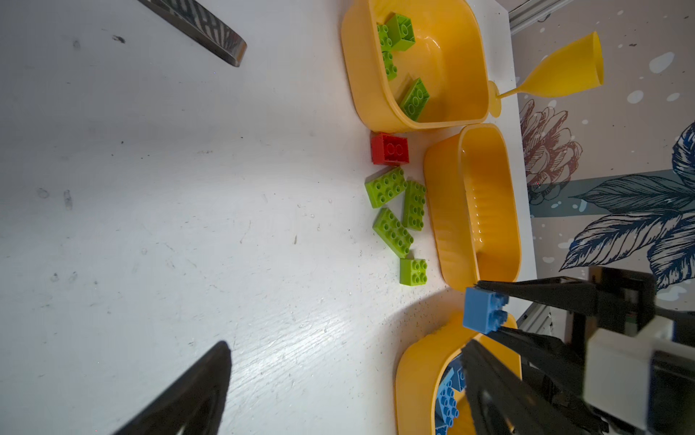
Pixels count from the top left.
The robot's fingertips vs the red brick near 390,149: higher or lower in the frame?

lower

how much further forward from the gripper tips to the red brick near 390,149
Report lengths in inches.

9.8 in

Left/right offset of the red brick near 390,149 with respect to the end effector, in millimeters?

60 mm right

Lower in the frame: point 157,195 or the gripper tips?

the gripper tips

